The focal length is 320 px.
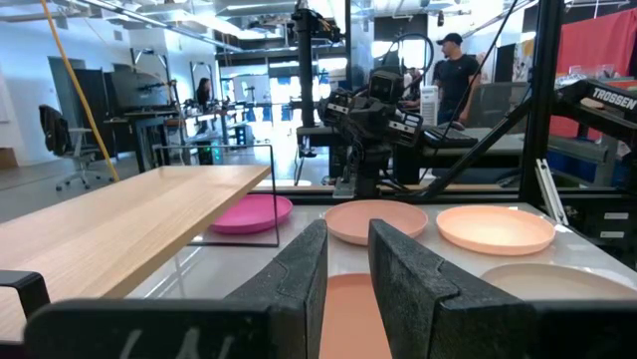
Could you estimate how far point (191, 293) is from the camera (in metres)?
0.44

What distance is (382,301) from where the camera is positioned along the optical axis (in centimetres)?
8.9

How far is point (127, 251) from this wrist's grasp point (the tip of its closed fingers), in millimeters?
203

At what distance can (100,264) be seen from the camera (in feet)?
0.72

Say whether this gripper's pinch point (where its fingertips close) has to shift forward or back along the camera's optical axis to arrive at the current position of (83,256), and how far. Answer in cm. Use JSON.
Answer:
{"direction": "forward", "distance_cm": 12.2}

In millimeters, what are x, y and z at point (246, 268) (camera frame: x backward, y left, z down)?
(-499, 116, 133)

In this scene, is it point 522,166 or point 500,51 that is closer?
point 522,166

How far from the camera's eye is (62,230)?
285 millimetres

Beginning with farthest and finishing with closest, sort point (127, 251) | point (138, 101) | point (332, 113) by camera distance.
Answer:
point (138, 101)
point (332, 113)
point (127, 251)

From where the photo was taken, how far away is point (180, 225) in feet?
0.94

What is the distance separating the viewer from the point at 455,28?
16.700ft

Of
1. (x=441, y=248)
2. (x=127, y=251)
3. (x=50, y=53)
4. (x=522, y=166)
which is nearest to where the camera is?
(x=127, y=251)

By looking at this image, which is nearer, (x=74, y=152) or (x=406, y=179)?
(x=406, y=179)

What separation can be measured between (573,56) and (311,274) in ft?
12.91

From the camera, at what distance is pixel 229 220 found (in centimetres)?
69.3

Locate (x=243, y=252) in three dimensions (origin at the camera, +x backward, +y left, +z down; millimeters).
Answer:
(-554, 134, 120)

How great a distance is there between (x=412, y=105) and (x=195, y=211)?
326.0cm

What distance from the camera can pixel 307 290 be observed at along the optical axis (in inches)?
2.42

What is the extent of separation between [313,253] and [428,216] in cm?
63.3

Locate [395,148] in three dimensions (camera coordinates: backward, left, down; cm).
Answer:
(-103.0, -23.8, -11.1)

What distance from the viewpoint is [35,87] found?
186.64 inches

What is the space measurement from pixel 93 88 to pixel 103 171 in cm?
107.9

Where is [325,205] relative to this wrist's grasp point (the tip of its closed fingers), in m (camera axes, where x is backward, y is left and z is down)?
(-0.657, -0.001, 0.036)

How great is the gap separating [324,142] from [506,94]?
3.13 metres

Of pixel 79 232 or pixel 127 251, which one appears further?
pixel 79 232

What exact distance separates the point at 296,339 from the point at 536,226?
0.65 meters

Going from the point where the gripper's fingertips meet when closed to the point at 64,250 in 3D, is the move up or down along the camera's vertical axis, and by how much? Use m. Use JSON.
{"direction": "down", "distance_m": 0.033}
